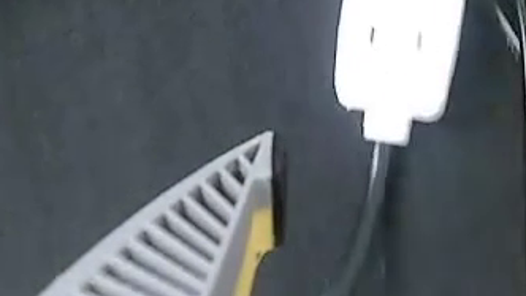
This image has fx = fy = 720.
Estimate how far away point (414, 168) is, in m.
0.182
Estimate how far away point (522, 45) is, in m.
0.179
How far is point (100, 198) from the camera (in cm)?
19.5
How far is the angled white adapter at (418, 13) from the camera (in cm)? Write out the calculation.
Real size ≈ 2.8 cm
Edges: (342, 1), (461, 21)
Apparent size = √((461 - 342)² + (21 - 1)²) = 121 px
Depth = focal length · real size / apparent size = 720 · 2.8 / 121 = 16.7 cm
